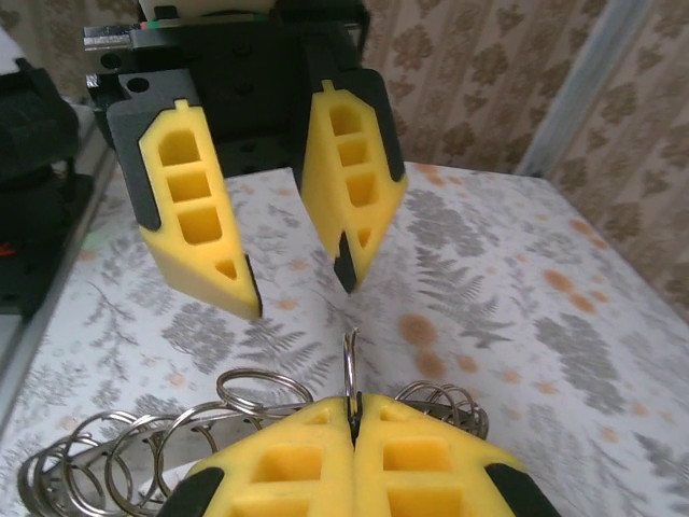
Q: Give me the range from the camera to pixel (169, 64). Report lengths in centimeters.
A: Around 13 centimeters
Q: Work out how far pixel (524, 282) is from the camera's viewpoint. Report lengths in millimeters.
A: Around 520 millimeters
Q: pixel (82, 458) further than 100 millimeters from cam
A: Yes
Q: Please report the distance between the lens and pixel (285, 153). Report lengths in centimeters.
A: Around 18 centimeters
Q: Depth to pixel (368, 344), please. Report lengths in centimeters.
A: Around 39 centimeters
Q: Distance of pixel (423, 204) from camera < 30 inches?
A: Yes
